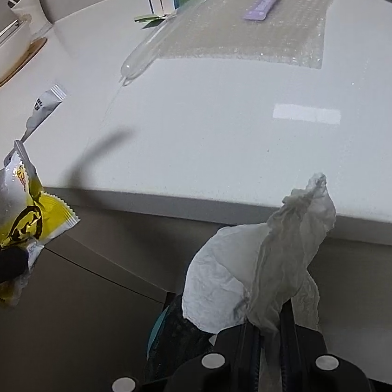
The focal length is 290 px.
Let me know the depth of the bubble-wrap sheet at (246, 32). 289 millimeters
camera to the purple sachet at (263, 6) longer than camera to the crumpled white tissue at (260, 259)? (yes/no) yes
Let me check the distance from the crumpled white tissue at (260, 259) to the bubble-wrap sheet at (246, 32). 287 millimeters
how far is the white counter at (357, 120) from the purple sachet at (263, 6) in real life 225 millimeters
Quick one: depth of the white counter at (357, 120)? 190 millimeters
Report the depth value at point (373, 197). 156 millimeters
